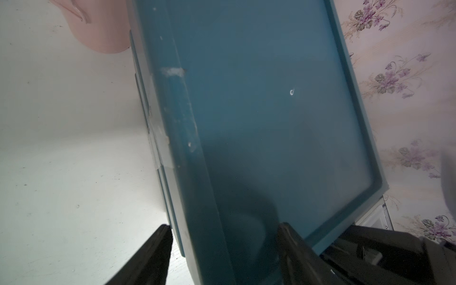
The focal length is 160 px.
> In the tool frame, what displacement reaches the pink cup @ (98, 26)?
left by 0.173 m, up by 0.120 m, forward by 0.199 m
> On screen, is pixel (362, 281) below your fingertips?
yes
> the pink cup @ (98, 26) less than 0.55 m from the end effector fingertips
yes
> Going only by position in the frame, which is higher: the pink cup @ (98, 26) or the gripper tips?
the pink cup @ (98, 26)
